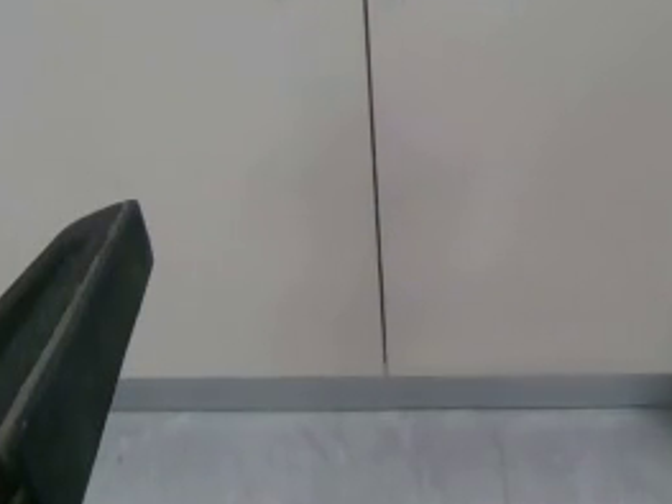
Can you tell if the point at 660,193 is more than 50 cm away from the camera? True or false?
true
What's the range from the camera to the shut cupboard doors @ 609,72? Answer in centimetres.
roughly 64.6 cm
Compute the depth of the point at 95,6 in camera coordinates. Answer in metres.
roughly 0.635 m
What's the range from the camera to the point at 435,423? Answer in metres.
roughly 0.942 m
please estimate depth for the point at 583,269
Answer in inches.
roughly 30.6 in
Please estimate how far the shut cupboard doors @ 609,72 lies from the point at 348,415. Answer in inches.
roughly 19.6 in
